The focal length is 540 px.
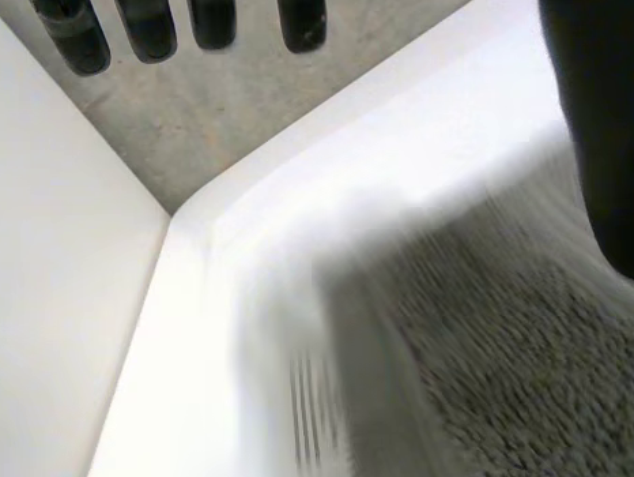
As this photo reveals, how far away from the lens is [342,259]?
27.6cm

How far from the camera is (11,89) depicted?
0.429 metres

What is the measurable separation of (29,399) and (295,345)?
139mm

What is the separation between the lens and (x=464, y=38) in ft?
1.461

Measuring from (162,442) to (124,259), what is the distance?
0.214 metres

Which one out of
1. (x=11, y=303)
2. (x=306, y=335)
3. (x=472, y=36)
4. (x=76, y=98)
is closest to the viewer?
(x=306, y=335)

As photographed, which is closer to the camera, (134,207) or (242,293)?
(242,293)

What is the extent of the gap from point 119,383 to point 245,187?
0.215 m

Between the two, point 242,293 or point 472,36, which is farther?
point 472,36

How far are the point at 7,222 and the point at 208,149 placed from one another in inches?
10.65

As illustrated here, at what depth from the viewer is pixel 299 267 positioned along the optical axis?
298mm

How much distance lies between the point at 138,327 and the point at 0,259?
10.6 cm

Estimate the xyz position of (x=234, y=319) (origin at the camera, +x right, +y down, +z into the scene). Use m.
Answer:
(-0.046, 0.045, 0.301)

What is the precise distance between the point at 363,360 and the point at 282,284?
9.8 cm

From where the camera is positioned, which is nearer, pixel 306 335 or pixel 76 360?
pixel 306 335

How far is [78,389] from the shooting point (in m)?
0.300

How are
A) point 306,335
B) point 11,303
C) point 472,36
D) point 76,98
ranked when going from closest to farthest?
point 306,335, point 11,303, point 472,36, point 76,98

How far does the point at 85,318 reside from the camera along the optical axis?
34.3 centimetres

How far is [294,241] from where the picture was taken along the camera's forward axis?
0.325 meters

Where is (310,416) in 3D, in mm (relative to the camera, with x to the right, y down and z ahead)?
(-2, 67, 205)

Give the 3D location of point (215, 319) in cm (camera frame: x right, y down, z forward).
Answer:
(-5.9, 4.7, 31.5)

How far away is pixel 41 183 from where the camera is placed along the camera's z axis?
0.391 metres

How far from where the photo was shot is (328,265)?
28.1 centimetres
